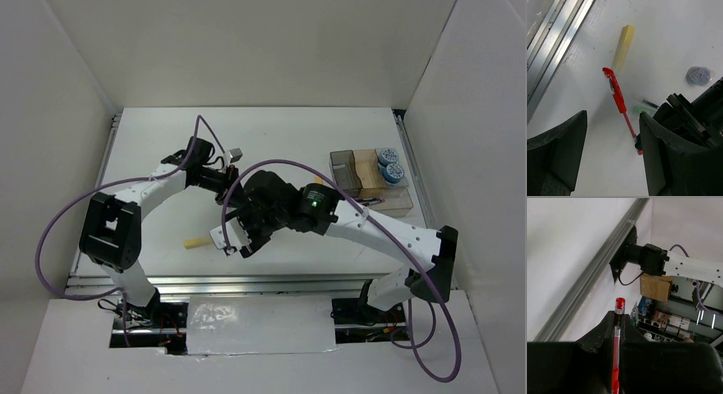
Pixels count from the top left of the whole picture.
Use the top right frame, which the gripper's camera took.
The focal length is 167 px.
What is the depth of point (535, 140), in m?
0.083
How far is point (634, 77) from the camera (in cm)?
42.4
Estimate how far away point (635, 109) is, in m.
0.438
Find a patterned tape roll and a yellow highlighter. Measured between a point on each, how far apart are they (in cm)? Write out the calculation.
Patterned tape roll: pixel (699, 75), depth ~ 47.8 cm
Yellow highlighter: pixel (622, 47), depth ~ 38.3 cm
Offset across the image ~ 22.9 cm
Depth offset = 47.8 - 38.3 = 9.5 cm
Straight-line distance = sqrt(offset across the image**2 + depth offset**2) = sqrt(22.9**2 + 9.5**2) = 24.8 cm
